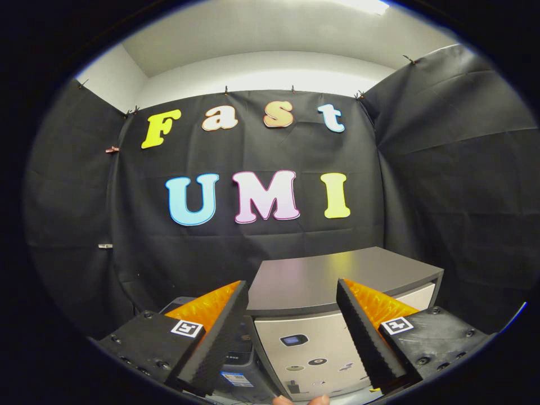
**Looking at this photo, what's the depth of the washing machine seen at (x=345, y=272)?
(A) 79.2 centimetres
(B) 173.3 centimetres
(C) 16.5 centimetres
(D) 36.2 centimetres**
(D)

**depth from camera for point (x=261, y=124)
(A) 104.4 centimetres
(B) 217.5 centimetres**
(A)

**What's the camera's distance to point (x=197, y=305)?
(A) 10.1 centimetres
(B) 17.0 centimetres
(C) 48.2 centimetres
(D) 28.7 centimetres**
(A)

**distance from camera to point (x=381, y=178)?
(A) 97.1 centimetres
(B) 50.5 centimetres**
(A)

**how much farther is point (x=401, y=171) compared to point (x=437, y=145)
(A) 58.2 centimetres
(B) 26.7 centimetres**
(B)

**Please report the distance between the lens and point (x=358, y=212).
(A) 95.9 centimetres
(B) 195.4 centimetres
(C) 136.9 centimetres**
(A)

**How far is point (x=282, y=211) away from the washing machine seen at (x=345, y=272)?
(A) 30.0 centimetres
(B) 14.5 centimetres
(C) 61.9 centimetres**
(C)

**Estimate the distance from the camera to point (x=282, y=211).
(A) 95.9 centimetres
(B) 21.1 centimetres
(C) 45.0 centimetres
(D) 9.9 centimetres**
(A)

